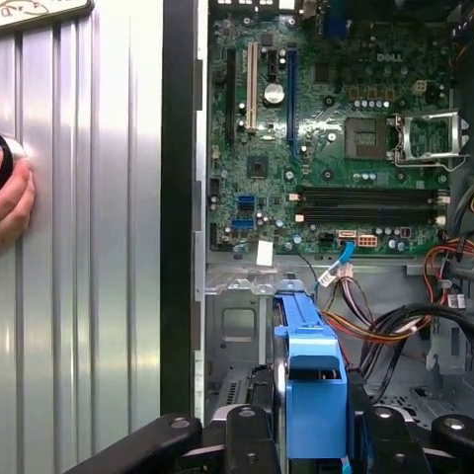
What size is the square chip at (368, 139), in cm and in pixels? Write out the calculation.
True span ≈ 4.3 cm
Opposite edges: (345, 139), (386, 139)
Span in the image = 386 - 345 = 41 px
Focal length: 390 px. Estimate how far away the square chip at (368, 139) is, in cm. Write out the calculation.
Depth = focal length × true span / span in the image = 390 × 4.3 / 41 = 40.9 cm
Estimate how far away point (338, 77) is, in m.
0.403
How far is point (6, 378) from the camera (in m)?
0.418
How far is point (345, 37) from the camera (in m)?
0.402
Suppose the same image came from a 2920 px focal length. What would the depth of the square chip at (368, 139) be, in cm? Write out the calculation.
Depth = focal length × true span / span in the image = 2920 × 4.3 / 41 = 306.2 cm
